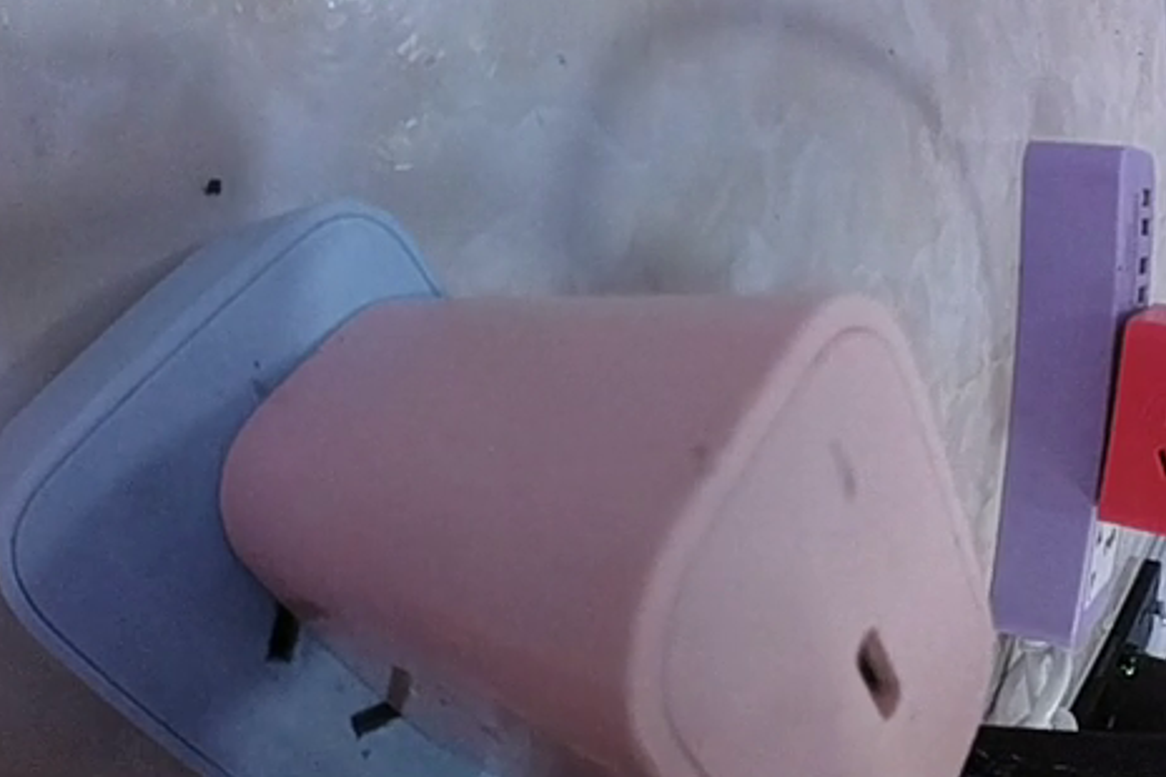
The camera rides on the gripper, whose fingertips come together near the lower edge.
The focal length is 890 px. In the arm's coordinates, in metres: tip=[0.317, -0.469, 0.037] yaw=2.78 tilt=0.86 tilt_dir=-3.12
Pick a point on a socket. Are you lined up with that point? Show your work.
Socket: pixel (1084, 191)
Going straight down, the gripper lands at: (497, 668)
Gap right in the image ≈ 0.192 m
Gap up in the image ≈ 0.063 m
Image right, in the arm's axes = (cos(yaw), sin(yaw)) = (cos(2.78), sin(2.78)) = (-0.935, 0.354)
Image up, in the arm's axes = (-sin(yaw), cos(yaw)) = (-0.354, -0.935)
Move = gap right · image right + gap up · image up = 0.192 · (-0.935, 0.354) + 0.063 · (-0.354, -0.935) = (-0.202, 0.009) m
Target = tip + move = (0.317, -0.469) + (-0.202, 0.009) = (0.115, -0.460) m
Distance to move = √((-0.202)² + 0.009²) = 0.202 m
Lined up (within 0.02 m)? 0.202 ≥ 0.02, so no
